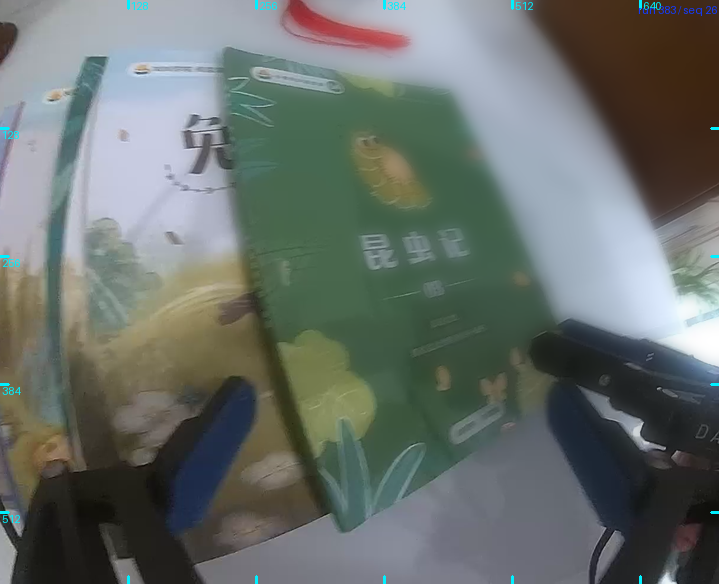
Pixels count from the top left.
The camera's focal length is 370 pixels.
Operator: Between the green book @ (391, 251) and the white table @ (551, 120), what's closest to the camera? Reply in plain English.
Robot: Comparing the green book @ (391, 251) and the white table @ (551, 120), the smaller distance from the camera belongs to the green book.
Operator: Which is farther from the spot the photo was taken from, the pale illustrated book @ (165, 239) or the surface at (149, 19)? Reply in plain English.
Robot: For the pale illustrated book @ (165, 239) versus the surface at (149, 19), the deeper object is the surface at (149, 19).
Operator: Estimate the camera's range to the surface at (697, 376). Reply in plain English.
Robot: The distance from the camera to the surface at (697, 376) comes out to 12.7 cm.
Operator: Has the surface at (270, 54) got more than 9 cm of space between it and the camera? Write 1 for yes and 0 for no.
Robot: 1
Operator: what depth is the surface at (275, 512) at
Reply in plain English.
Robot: Measured from the camera, the surface at (275, 512) is 11.0 cm away.
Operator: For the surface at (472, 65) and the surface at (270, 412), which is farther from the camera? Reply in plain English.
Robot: Comparing the surface at (472, 65) with the surface at (270, 412), the object at greater depth is the surface at (472, 65).
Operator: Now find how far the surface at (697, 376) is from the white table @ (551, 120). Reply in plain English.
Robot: As the crow flies, the white table @ (551, 120) to the surface at (697, 376) is 25.2 cm.
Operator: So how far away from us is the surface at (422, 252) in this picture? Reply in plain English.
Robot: The z-distance from the camera to the surface at (422, 252) is 17.5 cm.
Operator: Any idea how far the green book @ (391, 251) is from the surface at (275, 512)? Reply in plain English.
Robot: The distance from the green book @ (391, 251) to the surface at (275, 512) is 12.1 cm.
